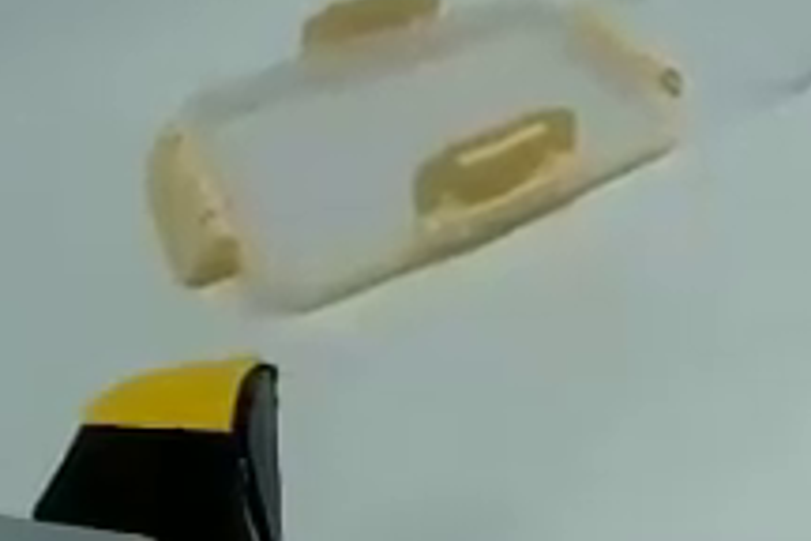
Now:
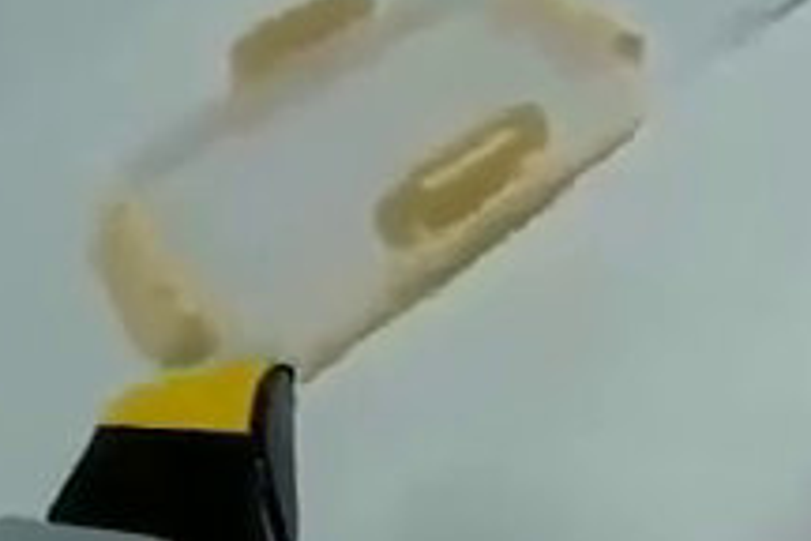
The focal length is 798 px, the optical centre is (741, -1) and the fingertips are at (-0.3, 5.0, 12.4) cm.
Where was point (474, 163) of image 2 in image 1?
[506, 149]
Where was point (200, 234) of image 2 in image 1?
[245, 171]
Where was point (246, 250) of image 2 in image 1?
[288, 193]
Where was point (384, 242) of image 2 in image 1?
[415, 205]
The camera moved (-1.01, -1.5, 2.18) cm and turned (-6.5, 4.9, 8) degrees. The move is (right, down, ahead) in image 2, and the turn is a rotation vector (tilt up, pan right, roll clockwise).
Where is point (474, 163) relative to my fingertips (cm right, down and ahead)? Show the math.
Same point in image 1: (506, 149)
Lens distortion: large, but it has little effect on this depth
Corrected for the turn = (506, 149) rotated by (6.5, -4.9, -8) degrees = (452, 96)
Shift in y = 96 - 163 = -67 px
Pixels from centre = 96 - (-1) = 97 px
Depth = (focal length * move down - pixels from centre * move ahead) / shift = (798 * (-1.5) - 97 * 2.18) / (-67) = (-1197 - 211.46) / (-67) = -1408.46 / (-67) = 21.0 cm
Right of the camera ~ -7.4 cm
Down from the camera ~ 4.6 cm
From the fingertips = (right, down, depth) - fingertips = (-7.4, 4.6, 21.0) - (-0.3, 5.0, 12.4) = (-7.1, -0.4, 8.6) cm
Would the fingertips close on that exact spot? no
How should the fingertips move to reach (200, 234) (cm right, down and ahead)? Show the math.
Same point in image 1: (245, 171)
Lens distortion: too large to triangulate
Depth by eye ~ 19.3 cm
Right of the camera ~ -16.4 cm
Down from the camera ~ 7.1 cm
From the fingertips = (right, down, depth) - fingertips = (-16.4, 7.1, 19.3) - (-0.3, 5.0, 12.4) = (-16.1, 2.1, 6.9) cm
Would the fingertips close on that exact spot? no
